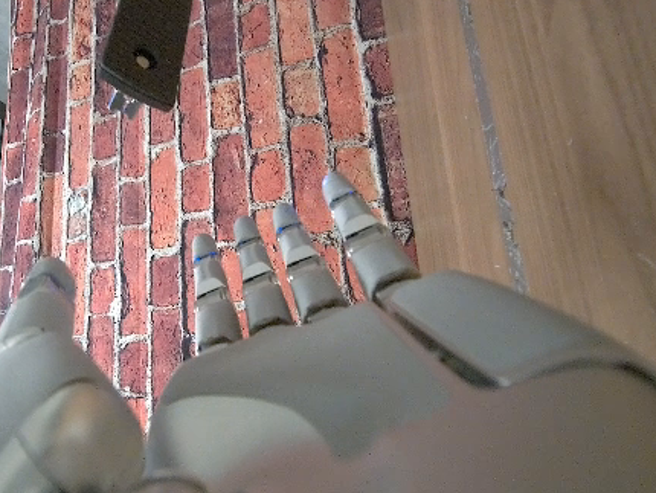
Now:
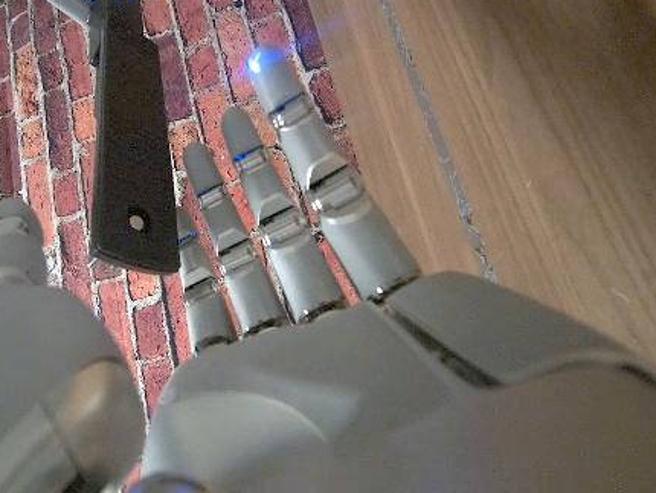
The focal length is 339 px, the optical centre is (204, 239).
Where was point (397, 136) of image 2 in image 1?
[444, 107]
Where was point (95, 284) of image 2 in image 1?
[119, 228]
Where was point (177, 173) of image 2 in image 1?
[213, 131]
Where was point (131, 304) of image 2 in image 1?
[151, 252]
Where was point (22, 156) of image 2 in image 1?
[69, 97]
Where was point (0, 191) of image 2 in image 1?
[45, 128]
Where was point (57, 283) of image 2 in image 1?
[85, 221]
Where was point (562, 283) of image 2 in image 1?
[587, 253]
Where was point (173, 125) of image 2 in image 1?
[215, 83]
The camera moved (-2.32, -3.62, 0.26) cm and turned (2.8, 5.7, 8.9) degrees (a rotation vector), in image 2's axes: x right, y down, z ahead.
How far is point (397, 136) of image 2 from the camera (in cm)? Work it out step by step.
Match in image 1: (444, 107)
Lens distortion: small, but non-square pixels can throw off triangulation
Depth ≈ 37.1 cm
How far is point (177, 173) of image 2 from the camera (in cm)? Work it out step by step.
Match in image 1: (213, 131)
Lens distortion: small, but non-square pixels can throw off triangulation
Depth ≈ 65.0 cm
